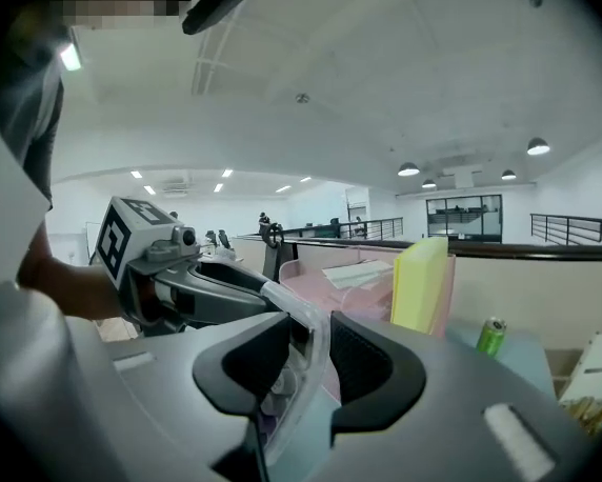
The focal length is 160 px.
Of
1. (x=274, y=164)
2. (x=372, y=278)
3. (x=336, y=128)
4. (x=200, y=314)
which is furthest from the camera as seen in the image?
(x=336, y=128)

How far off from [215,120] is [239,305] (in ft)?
10.49

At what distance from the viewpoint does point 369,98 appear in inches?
90.11

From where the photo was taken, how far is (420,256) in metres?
0.18

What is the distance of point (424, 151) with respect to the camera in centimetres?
383.6

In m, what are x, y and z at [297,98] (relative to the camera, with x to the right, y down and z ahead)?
(-0.082, -1.984, 1.746)

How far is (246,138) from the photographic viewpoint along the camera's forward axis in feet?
8.24

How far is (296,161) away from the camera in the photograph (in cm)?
320.3

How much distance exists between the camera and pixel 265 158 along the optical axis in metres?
2.85

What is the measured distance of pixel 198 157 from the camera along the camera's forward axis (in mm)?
2182

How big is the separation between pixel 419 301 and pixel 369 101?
3.84 metres

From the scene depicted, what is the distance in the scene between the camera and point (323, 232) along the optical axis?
3830 millimetres

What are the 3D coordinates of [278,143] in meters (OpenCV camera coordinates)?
(-0.474, -1.941, 2.853)

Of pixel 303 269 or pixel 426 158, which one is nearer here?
pixel 303 269

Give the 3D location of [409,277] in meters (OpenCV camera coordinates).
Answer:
(0.143, 0.049, 0.180)

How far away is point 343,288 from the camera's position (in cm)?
32.9

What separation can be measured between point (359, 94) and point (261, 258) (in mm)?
3404

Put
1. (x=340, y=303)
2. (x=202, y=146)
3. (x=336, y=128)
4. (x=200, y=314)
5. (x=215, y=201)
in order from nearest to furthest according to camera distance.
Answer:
(x=200, y=314)
(x=340, y=303)
(x=202, y=146)
(x=336, y=128)
(x=215, y=201)

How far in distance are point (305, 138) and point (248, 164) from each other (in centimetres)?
140.1

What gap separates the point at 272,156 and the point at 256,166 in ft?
1.29

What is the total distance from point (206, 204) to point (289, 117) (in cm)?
553.2

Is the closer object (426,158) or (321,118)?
(321,118)

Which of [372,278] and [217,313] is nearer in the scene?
[217,313]
